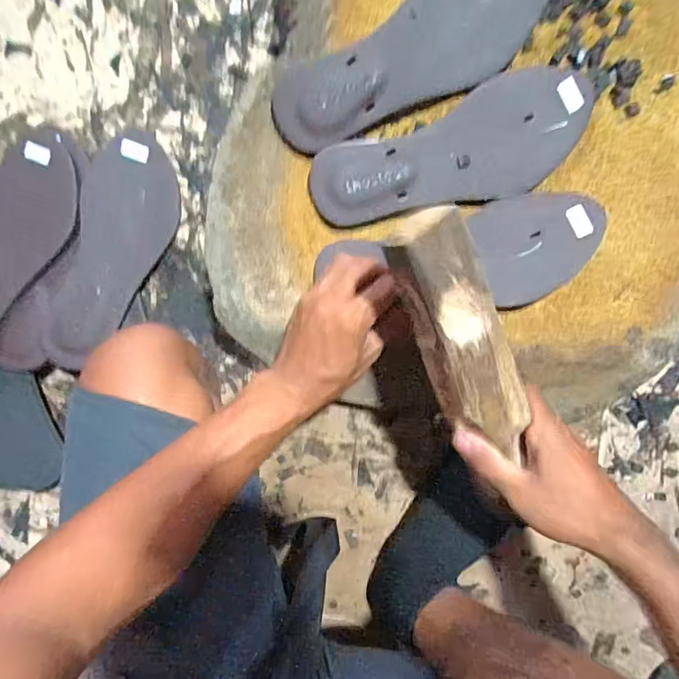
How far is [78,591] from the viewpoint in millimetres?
252

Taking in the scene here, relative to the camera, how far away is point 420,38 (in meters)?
0.406

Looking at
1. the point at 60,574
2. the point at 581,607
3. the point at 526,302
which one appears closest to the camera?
the point at 60,574

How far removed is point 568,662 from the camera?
0.255m

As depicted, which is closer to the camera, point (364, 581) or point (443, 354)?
point (443, 354)

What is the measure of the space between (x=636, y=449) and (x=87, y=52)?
712 millimetres

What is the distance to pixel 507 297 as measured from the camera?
41.9cm

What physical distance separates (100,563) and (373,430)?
305 mm

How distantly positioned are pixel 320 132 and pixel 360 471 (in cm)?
33.8

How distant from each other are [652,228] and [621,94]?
0.116 meters

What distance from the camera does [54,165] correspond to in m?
0.490

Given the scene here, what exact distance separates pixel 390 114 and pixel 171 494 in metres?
0.351

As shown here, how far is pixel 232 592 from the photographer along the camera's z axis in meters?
0.376

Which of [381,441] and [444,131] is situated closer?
[444,131]

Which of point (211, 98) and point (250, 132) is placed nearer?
point (250, 132)

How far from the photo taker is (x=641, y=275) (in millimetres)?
420

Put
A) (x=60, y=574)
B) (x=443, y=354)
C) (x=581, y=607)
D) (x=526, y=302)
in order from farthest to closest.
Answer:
(x=581, y=607) → (x=526, y=302) → (x=443, y=354) → (x=60, y=574)

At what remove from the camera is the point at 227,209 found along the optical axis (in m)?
0.429

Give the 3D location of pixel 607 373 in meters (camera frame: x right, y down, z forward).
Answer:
(0.244, 0.033, 0.421)

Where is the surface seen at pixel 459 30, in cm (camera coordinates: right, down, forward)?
(9.7, -24.6, 40.5)

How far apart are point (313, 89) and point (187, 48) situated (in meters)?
0.183

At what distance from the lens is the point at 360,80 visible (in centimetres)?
41.2

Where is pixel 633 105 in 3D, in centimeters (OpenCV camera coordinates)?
(25.1, -19.6, 41.7)
